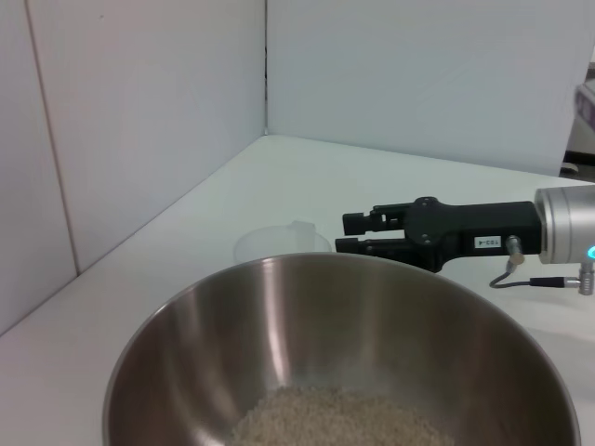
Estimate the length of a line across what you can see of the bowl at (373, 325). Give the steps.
Actual size ≈ 22.0 cm
Edge pixels: (125, 349), (541, 349)
Apparent size = 541 - 125 = 416 px
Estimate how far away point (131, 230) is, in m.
0.566
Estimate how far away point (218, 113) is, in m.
0.684
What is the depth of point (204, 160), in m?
0.674
